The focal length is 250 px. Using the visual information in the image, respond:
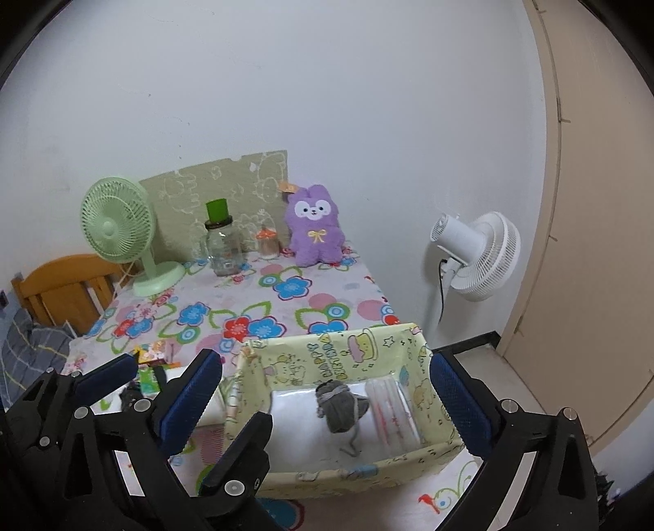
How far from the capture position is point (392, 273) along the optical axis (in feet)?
2.82

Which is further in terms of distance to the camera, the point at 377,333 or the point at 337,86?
the point at 337,86

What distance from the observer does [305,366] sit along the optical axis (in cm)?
27.6

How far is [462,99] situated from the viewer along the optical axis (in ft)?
1.88

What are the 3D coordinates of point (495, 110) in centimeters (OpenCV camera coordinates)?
(61.0, -60.8, 59.0)

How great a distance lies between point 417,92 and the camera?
56.1 cm

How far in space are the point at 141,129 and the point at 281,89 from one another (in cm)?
42.1

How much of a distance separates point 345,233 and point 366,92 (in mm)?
435

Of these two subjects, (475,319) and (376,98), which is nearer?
(376,98)

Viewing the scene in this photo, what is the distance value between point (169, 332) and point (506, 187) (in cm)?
116.6

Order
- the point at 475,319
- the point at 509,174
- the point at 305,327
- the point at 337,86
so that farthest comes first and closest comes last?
the point at 475,319, the point at 509,174, the point at 337,86, the point at 305,327

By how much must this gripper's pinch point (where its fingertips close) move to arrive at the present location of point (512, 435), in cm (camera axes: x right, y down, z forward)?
(5.6, 1.1, -8.0)

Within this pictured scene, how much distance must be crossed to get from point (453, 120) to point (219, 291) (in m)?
0.85

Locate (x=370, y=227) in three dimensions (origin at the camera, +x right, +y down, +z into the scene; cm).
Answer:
(14.1, -16.3, 76.2)

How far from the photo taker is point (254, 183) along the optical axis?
64.3 centimetres

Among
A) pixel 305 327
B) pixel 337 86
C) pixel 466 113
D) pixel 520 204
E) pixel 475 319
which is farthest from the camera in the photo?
pixel 475 319

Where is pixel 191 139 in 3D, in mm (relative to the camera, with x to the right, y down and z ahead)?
(-365, -387, 542)

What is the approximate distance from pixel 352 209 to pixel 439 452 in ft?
2.22

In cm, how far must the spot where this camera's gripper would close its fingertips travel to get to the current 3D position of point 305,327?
30.0

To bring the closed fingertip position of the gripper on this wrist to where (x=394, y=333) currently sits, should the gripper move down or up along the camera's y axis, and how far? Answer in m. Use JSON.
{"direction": "down", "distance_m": 0.024}

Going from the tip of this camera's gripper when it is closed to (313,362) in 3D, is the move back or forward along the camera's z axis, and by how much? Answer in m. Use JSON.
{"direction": "forward", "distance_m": 0.145}

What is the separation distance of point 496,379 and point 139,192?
1.59m

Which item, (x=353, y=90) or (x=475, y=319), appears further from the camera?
(x=475, y=319)

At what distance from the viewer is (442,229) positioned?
636 mm

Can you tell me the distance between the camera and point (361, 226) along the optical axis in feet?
2.48

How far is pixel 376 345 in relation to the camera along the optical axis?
27.3 centimetres

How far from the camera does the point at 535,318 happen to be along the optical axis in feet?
2.88
